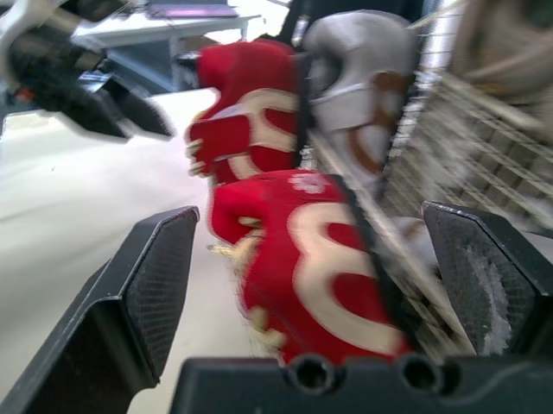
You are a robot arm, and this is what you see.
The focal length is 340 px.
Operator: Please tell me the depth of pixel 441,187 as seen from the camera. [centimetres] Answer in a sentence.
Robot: Relative to the camera, pixel 441,187 sits at a depth of 21.4 cm.
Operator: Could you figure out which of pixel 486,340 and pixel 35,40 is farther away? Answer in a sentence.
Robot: For pixel 486,340 versus pixel 35,40, the deeper object is pixel 35,40.
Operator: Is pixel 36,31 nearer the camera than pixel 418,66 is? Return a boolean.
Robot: false
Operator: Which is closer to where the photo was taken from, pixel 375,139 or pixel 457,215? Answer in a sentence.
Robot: Between pixel 375,139 and pixel 457,215, the lens is nearest to pixel 457,215.
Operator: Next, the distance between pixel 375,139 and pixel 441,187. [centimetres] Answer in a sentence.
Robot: Going straight from pixel 375,139 to pixel 441,187 covers 5.2 cm.
